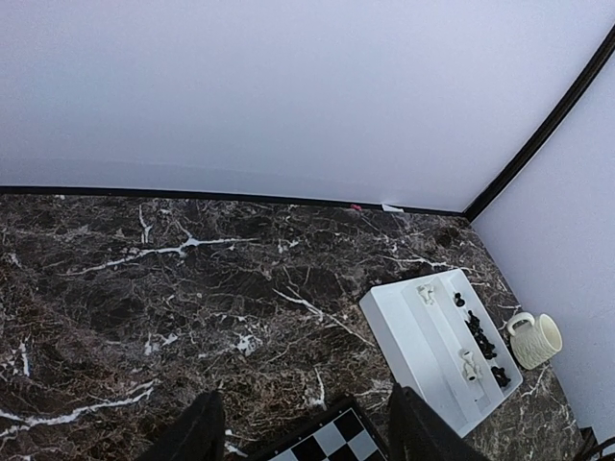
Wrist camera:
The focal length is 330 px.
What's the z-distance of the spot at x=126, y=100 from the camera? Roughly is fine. Its depth is about 373 mm.
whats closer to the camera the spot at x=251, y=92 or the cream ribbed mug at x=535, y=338 It looks like the spot at x=251, y=92 is nearer.
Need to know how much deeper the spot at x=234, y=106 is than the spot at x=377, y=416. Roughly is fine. Something like 60 mm.
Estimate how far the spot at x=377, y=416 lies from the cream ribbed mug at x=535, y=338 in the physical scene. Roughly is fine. About 404 mm, straight-line.
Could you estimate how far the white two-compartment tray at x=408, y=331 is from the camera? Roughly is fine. Approximately 495 mm.
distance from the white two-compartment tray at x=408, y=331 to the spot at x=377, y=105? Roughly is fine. Looks like 376 mm.
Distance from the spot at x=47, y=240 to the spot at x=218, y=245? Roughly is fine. It's about 247 mm.
